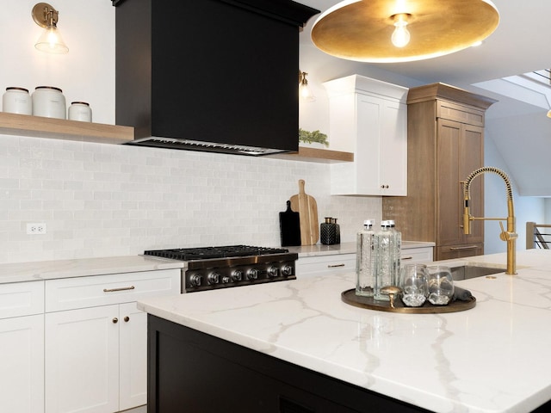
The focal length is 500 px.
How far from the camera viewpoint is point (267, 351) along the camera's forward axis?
126cm

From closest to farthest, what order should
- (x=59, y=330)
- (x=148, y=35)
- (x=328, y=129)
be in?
(x=59, y=330), (x=148, y=35), (x=328, y=129)

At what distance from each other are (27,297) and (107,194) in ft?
3.63

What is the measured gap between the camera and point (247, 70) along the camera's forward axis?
147 inches

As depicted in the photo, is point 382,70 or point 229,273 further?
point 382,70

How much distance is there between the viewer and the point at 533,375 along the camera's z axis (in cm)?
103

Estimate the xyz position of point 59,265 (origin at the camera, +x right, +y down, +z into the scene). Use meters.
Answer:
(-1.31, 0.36, 3.06)

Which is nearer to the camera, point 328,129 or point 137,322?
point 137,322

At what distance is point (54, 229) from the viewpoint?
11.0 ft

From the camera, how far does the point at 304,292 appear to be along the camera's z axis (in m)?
1.98

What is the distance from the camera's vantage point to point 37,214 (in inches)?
129

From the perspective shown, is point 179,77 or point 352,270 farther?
point 352,270

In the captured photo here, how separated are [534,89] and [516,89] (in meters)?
0.49

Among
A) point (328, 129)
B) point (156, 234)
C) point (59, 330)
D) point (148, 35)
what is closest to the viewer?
point (59, 330)

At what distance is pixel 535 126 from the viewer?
332 inches

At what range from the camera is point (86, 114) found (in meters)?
3.27

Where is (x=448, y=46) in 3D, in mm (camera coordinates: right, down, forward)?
(613, -570, 1791)

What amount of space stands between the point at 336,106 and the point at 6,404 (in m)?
3.82

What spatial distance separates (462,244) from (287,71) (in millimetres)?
2910

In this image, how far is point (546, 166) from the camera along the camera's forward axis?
30.0ft

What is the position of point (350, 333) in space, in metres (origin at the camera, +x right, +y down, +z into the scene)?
(0.20, 0.34, 1.35)

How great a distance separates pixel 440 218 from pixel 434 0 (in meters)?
4.04

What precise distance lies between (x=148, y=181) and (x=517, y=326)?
9.62ft
